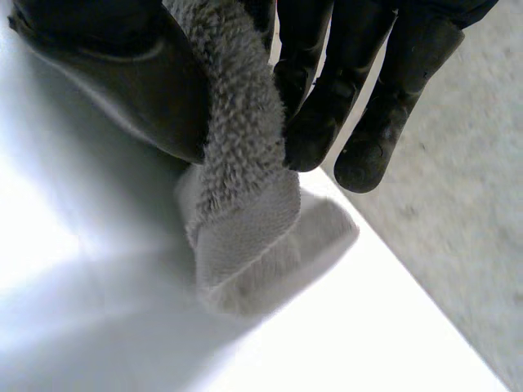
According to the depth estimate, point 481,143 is fifty-three centimetres from the camera.
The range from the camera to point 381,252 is fifty-six centimetres.
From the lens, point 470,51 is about fifty-four centimetres away.
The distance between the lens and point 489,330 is fifty-two centimetres.
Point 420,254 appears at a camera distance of fifty-eight centimetres.
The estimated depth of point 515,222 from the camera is fifty centimetres.
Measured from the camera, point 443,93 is fifty-six centimetres away.
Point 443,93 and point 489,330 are forty centimetres apart.
